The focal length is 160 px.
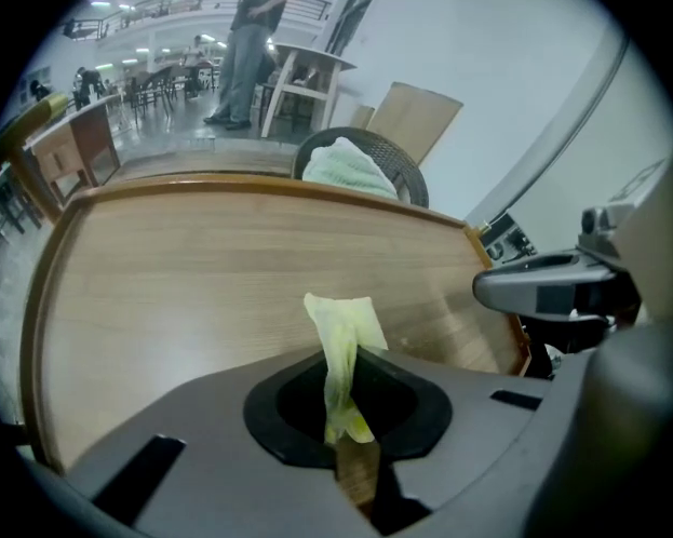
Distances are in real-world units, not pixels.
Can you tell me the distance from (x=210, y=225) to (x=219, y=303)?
0.072m

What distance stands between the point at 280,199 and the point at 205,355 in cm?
14.9

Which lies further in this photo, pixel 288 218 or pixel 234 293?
pixel 288 218

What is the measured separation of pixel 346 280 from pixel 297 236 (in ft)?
0.191

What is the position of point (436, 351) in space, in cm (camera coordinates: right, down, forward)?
(9.5, 7.9, 13.0)

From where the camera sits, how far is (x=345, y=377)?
90mm

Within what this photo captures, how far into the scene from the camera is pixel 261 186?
141 mm

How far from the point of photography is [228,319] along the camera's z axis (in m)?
0.096

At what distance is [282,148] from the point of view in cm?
111.8

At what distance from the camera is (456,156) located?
479 millimetres

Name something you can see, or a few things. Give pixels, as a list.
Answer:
- cloth [341, 345]
- shelf [173, 284]

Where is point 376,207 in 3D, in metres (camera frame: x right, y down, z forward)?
(0.050, -0.077, 0.193)

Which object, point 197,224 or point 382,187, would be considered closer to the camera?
point 197,224

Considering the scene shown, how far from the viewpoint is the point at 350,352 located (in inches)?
3.81

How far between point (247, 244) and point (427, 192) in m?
0.687

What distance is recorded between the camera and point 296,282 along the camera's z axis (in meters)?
0.123

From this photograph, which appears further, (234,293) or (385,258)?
(385,258)

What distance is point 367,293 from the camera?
137mm
